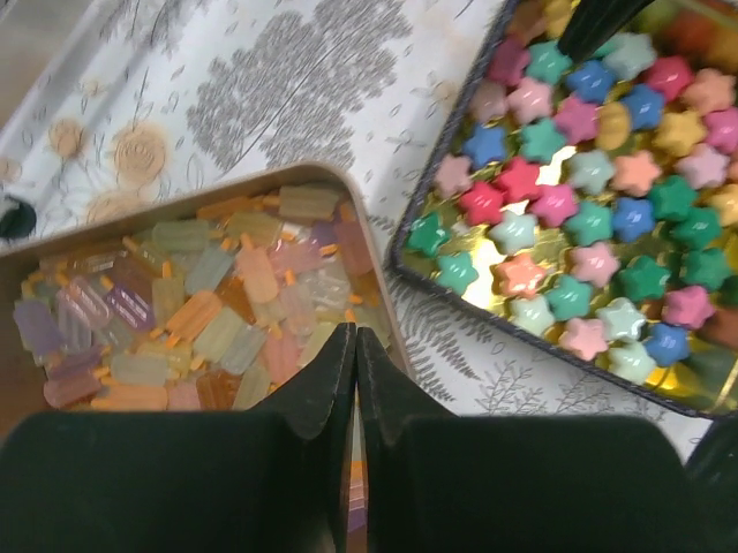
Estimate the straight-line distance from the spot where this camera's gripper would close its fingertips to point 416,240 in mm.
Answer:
90

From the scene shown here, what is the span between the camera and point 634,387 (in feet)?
0.65

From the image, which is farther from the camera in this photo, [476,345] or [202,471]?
[476,345]

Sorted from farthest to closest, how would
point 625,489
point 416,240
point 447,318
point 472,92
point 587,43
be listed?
point 447,318 → point 416,240 → point 472,92 → point 587,43 → point 625,489

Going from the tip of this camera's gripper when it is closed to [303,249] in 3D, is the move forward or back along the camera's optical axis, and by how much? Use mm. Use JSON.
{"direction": "forward", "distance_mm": 83}

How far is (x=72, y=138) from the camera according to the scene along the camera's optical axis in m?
0.24

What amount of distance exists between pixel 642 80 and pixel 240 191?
215mm

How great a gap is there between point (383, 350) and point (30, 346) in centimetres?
21.0

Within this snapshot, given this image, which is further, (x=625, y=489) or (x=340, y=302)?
(x=340, y=302)

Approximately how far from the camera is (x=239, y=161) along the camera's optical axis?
23.9 cm

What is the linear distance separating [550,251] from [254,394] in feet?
0.56

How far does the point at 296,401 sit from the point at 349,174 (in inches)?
6.95

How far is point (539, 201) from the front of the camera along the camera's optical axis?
230 mm

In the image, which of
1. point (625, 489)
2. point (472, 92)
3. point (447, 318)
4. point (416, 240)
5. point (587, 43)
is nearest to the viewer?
point (625, 489)

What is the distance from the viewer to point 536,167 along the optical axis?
229 millimetres

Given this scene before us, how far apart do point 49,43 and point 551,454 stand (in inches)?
11.83

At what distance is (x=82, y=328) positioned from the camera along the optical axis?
0.23 meters

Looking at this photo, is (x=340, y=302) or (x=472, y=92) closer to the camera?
(x=472, y=92)

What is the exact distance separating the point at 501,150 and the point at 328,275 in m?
0.11

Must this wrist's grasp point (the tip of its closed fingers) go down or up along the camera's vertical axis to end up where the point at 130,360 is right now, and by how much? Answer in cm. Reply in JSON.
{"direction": "down", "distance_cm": 2.3}

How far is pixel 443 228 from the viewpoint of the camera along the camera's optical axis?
229 mm

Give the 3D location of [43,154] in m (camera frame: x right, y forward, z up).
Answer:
(-0.167, 0.236, 0.066)

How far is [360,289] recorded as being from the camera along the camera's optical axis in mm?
232

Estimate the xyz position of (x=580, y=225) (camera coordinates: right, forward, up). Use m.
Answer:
(0.114, 0.232, 0.029)

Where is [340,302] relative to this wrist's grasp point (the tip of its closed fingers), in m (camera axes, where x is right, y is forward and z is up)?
(-0.008, 0.084, 0.007)

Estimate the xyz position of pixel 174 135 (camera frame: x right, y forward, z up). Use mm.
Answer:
(-98, 238, 77)

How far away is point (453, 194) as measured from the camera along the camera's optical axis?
22.8 cm
